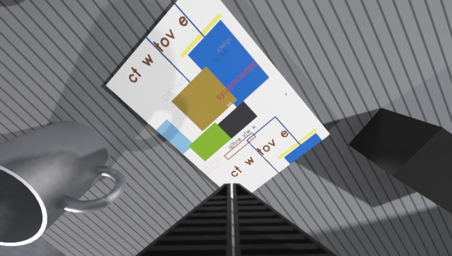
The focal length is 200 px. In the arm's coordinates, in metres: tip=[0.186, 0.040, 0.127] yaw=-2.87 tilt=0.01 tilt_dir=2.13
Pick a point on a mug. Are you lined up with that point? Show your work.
Mug: pixel (51, 178)
Where the gripper would land: (229, 123)
Error right in the image ≈ -0.142 m
Error up in the image ≈ -0.021 m
Image right, in the arm's axes = (cos(yaw), sin(yaw)) = (cos(-2.87), sin(-2.87)) = (-0.963, -0.268)
Image up, in the arm's axes = (-sin(yaw), cos(yaw)) = (0.268, -0.963)
Move = error right × image right + error up × image up = -0.142 × (-0.963, -0.268) + (-0.021) × (0.268, -0.963) = (0.131, 0.058) m
Goal = tip + move = (0.186, 0.040) + (0.131, 0.058) = (0.317, 0.098) m
Length of the move = √(0.131² + 0.058²) = 0.143 m
Lined up (within 0.02 m)? 0.143 ≥ 0.02, so no
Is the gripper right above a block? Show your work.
Block: pixel (410, 153)
Where the gripper would land: (229, 123)
Error right in the image ≈ 0.144 m
Error up in the image ≈ -0.014 m
Image right, in the arm's axes = (cos(yaw), sin(yaw)) = (cos(-2.87), sin(-2.87)) = (-0.963, -0.268)
Image up, in the arm's axes = (-sin(yaw), cos(yaw)) = (0.268, -0.963)
Move = error right × image right + error up × image up = 0.144 × (-0.963, -0.268) + (-0.014) × (0.268, -0.963) = (-0.142, -0.025) m
Goal = tip + move = (0.186, 0.040) + (-0.142, -0.025) = (0.044, 0.015) m
Length of the move = √((-0.142)² + (-0.025)²) = 0.144 m
Lined up (within 0.02 m)? 0.144 ≥ 0.02, so no
